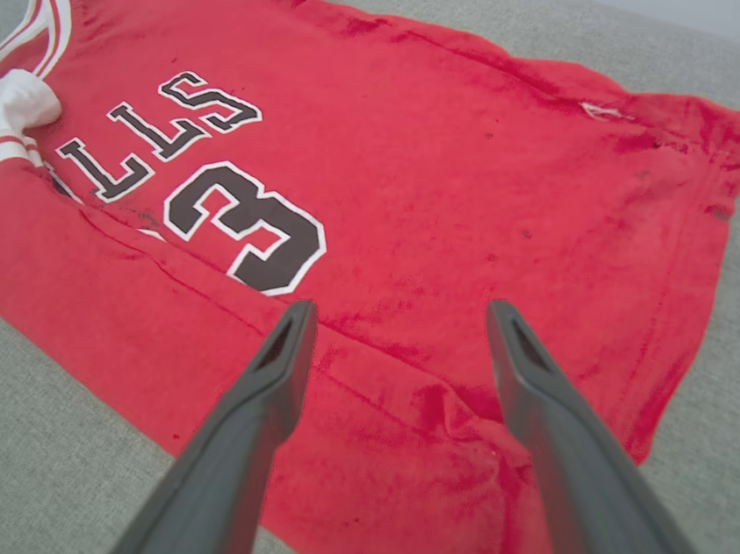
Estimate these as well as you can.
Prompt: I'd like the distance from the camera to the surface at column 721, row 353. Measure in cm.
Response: I'd say 15.3 centimeters.

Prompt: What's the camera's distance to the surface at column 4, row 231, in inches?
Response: Roughly 8.2 inches from the viewpoint.

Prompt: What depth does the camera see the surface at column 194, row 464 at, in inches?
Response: Estimated at 2.6 inches.

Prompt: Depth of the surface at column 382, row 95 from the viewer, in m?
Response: About 0.237 meters from the camera.

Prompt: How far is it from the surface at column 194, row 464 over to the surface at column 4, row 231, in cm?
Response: Roughly 21.0 centimeters.

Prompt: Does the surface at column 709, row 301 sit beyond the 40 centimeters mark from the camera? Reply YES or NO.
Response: NO.

